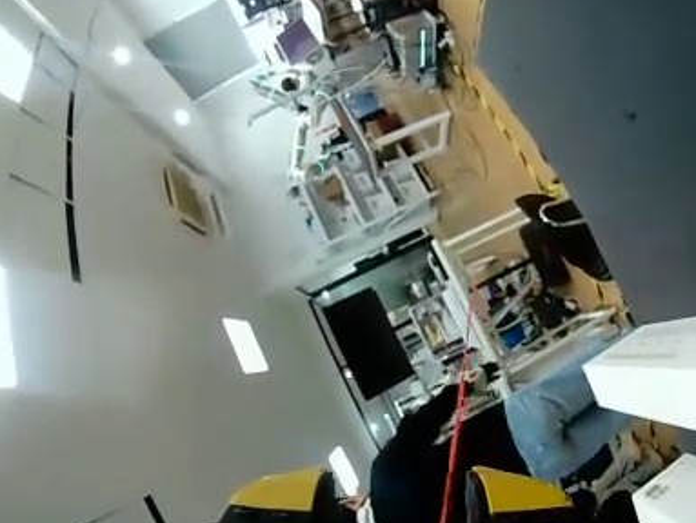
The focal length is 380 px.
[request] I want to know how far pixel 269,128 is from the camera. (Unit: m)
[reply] 5.301 m.
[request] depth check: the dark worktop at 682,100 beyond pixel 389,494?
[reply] No.
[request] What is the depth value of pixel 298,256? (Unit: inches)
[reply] 201.2 in.
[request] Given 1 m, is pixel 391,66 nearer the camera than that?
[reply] No.
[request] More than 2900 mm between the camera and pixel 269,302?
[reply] Yes.
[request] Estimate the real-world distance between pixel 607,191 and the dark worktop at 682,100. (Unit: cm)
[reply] 18.0 cm.
